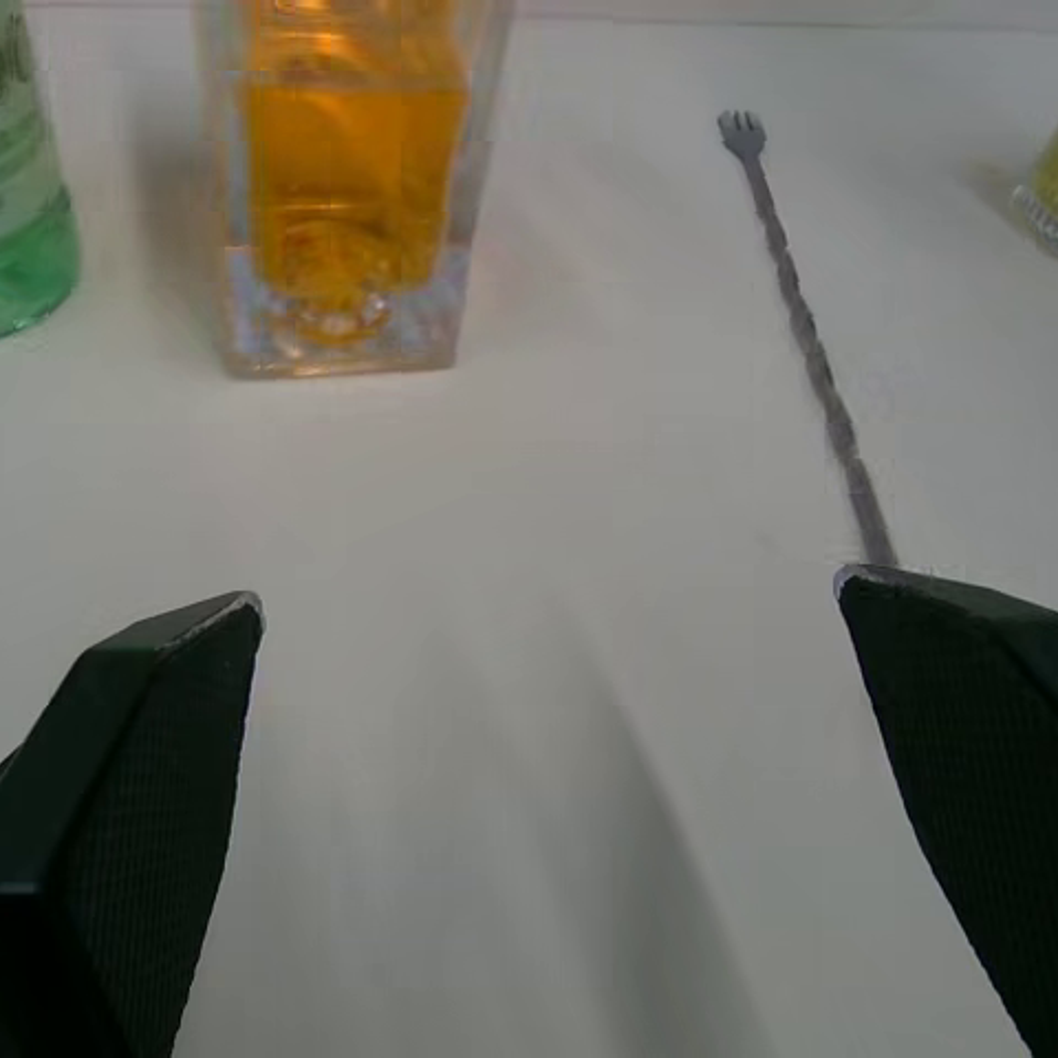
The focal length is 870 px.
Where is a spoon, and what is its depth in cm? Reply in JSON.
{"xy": [805, 331], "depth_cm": 23.7}
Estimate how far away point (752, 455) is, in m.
0.202
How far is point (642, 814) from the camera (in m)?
0.141
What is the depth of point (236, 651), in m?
0.095
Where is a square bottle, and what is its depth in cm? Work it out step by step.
Location: (344, 177)
Endpoints: (217, 189), (481, 189)
Apparent span = 481 − 217 = 264 px
Physical span ≈ 5.4 cm
Distance from the camera = focal length × physical span ÷ apparent span = 870 × 5.4 ÷ 264 = 17.8 cm
